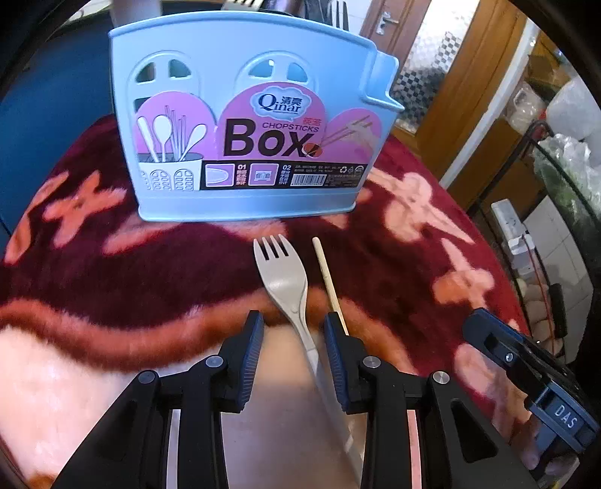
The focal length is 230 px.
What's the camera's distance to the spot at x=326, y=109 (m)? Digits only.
0.114
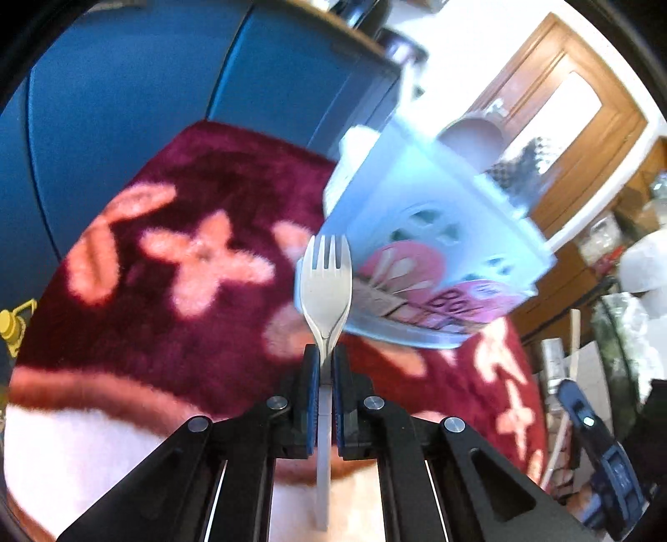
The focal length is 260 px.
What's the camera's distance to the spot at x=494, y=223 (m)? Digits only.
0.110
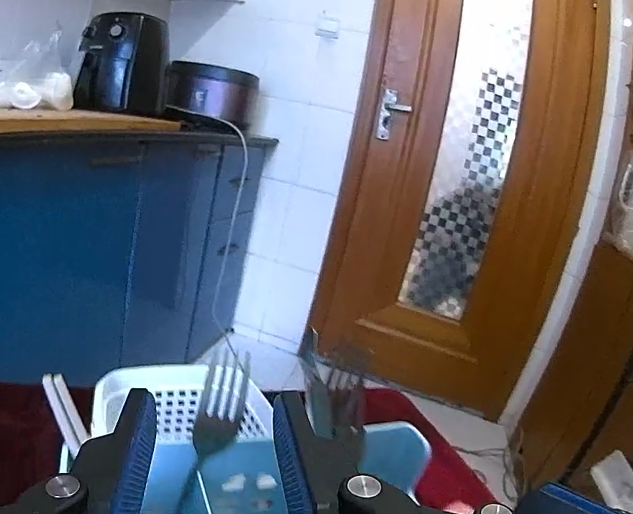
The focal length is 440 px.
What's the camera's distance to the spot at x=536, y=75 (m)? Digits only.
1.324
